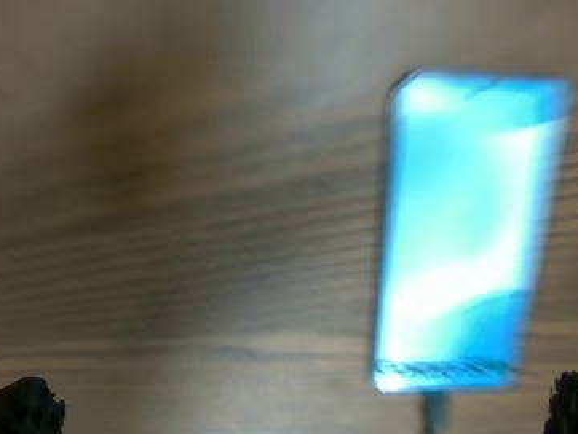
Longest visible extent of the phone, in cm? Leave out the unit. 15.6
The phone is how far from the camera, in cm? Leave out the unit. 22.4
